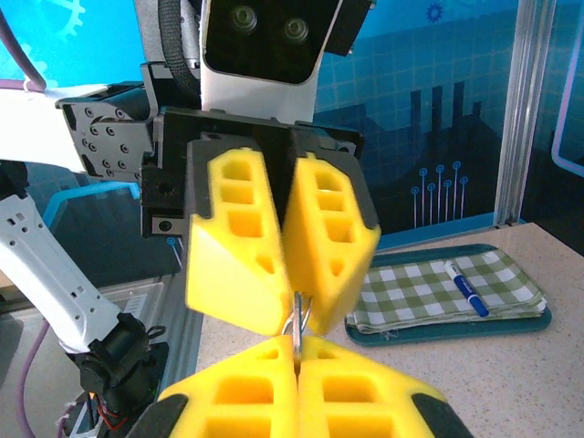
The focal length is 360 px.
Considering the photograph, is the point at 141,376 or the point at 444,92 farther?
the point at 444,92

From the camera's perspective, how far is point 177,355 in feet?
1.959

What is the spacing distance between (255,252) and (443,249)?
2.221 feet

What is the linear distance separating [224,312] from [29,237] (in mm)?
397

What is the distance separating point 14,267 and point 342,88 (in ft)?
1.860

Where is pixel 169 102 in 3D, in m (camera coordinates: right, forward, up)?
(-0.079, 0.227, 0.077)

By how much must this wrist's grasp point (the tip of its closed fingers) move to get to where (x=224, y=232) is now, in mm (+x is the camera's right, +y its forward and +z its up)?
(-21, 8, 32)

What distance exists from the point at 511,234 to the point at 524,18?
1.322ft

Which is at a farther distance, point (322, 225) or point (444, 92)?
point (444, 92)

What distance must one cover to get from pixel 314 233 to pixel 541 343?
549mm

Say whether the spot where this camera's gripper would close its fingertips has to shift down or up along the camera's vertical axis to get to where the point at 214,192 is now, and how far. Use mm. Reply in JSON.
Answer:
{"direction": "up", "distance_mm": 44}

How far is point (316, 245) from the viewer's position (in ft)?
0.359

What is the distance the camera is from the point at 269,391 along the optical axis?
71mm

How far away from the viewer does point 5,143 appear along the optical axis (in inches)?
11.24

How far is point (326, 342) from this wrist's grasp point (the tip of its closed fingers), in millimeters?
12

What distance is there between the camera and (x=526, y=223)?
777mm

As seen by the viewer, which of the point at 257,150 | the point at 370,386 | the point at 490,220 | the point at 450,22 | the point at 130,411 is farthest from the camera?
the point at 490,220

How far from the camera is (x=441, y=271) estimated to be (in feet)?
2.147

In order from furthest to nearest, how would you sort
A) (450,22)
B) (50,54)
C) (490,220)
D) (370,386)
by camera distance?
(490,220)
(450,22)
(50,54)
(370,386)

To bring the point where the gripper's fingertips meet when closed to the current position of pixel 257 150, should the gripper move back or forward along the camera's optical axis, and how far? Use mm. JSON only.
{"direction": "forward", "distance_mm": 40}

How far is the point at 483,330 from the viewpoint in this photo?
53.2cm

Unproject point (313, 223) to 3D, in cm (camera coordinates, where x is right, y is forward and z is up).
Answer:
(0.6, 11.5, 0.0)

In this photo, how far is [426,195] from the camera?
79.0cm

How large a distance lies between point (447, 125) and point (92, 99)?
0.668 m

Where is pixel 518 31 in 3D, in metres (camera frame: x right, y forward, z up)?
(0.409, 0.641, 0.347)

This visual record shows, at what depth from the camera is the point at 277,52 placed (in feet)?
0.426

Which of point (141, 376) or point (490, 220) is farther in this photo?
point (490, 220)
